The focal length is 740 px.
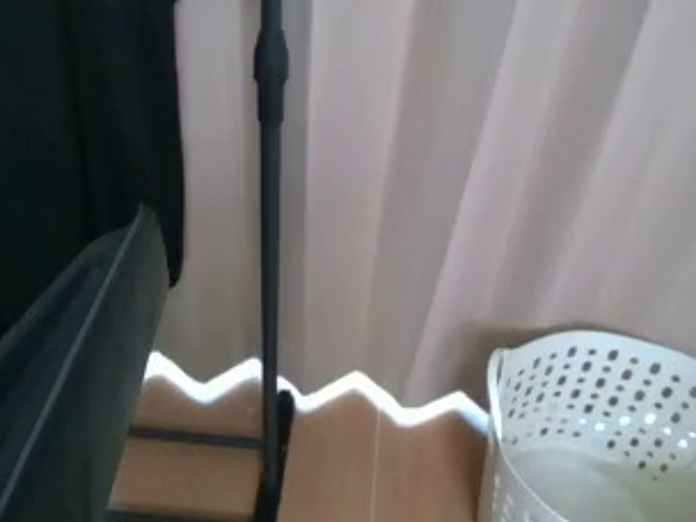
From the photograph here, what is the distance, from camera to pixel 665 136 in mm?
988

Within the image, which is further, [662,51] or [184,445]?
[184,445]

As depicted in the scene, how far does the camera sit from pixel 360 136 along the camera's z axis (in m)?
1.017

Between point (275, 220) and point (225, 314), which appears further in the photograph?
point (225, 314)

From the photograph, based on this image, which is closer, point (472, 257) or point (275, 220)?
point (275, 220)

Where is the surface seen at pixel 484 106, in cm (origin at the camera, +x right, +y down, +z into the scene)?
(17.8, -20.3, 96.4)

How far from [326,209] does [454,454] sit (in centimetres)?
55.7

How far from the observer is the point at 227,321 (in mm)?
1315

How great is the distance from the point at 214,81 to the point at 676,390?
2.862ft

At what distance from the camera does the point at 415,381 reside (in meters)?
1.344

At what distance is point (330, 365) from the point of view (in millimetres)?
1376

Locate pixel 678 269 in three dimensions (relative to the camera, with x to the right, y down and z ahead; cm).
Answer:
(52.7, 1.3, 114.9)

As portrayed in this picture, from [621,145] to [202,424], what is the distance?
34.36 inches

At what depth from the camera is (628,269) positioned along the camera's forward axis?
3.781 ft

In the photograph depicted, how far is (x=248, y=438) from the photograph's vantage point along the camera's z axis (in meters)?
1.332

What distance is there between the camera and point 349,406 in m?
1.422

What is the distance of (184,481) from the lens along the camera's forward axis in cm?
127.3

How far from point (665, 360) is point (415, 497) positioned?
0.485 metres

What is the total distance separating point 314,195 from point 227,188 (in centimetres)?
13.7

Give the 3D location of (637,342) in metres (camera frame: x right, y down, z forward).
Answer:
(0.474, 0.133, 1.183)

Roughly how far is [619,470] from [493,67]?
773 millimetres
